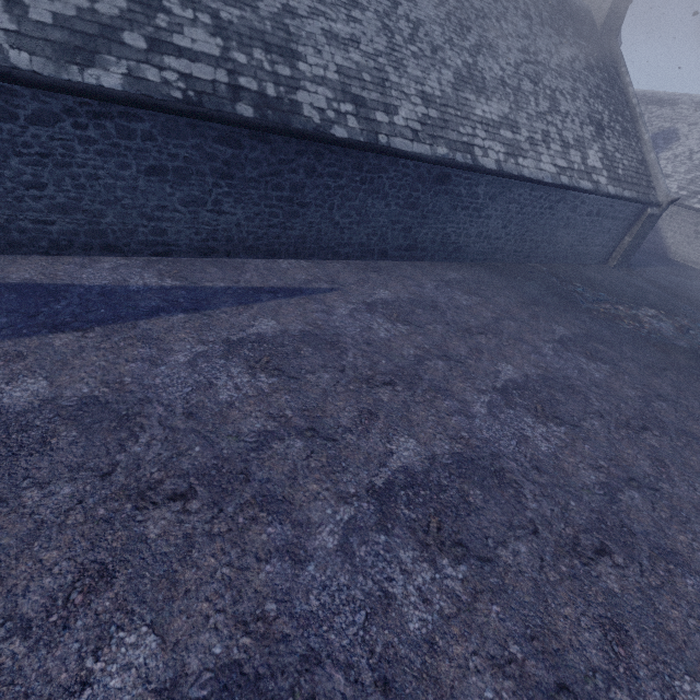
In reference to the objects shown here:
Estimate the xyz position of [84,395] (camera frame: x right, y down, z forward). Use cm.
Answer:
(-324, 55, 427)

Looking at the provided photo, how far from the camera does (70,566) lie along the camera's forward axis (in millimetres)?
2877

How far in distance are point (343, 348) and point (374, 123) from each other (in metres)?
5.68

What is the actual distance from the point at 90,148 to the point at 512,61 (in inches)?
503

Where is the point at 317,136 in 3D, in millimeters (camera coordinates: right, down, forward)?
(-683, -4525, 7406)

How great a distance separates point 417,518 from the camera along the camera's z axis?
3871 millimetres

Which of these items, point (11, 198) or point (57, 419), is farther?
point (11, 198)

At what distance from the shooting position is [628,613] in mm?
3523

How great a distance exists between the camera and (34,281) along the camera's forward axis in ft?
19.5

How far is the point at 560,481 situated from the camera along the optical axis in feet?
15.6

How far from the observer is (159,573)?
2963 millimetres

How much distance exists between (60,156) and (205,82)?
283 centimetres

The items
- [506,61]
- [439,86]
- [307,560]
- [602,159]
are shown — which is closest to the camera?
[307,560]

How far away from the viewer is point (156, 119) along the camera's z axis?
6242 millimetres

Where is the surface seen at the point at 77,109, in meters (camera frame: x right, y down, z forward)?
(-4.46, -3.93, 5.72)

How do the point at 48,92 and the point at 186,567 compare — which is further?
the point at 48,92

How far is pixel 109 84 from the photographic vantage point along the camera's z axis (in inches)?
222

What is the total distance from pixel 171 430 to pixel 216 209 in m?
5.30

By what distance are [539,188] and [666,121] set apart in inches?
915

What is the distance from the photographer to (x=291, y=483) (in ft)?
12.8

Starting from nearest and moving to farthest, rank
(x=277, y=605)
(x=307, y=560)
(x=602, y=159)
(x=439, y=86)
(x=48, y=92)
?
(x=277, y=605)
(x=307, y=560)
(x=48, y=92)
(x=439, y=86)
(x=602, y=159)

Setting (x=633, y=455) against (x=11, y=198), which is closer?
(x=633, y=455)

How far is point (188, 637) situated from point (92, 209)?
23.6ft
